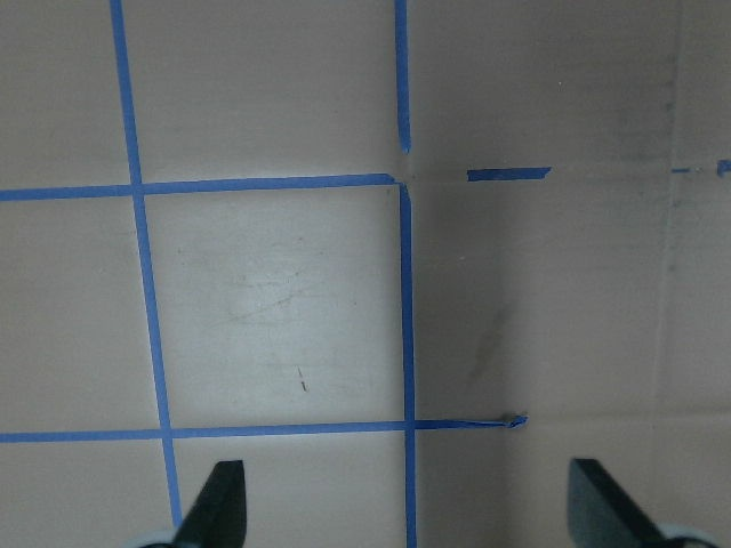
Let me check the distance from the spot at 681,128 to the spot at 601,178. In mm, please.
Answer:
80 millimetres
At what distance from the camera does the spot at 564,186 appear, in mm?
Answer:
472 millimetres
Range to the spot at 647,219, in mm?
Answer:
478 millimetres
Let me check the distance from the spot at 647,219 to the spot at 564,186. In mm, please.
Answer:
82 millimetres
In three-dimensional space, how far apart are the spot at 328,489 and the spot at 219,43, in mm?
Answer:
432 millimetres
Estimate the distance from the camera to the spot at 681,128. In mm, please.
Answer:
462 millimetres
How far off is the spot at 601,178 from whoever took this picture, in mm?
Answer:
471 millimetres
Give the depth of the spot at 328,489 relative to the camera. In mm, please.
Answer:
535 millimetres
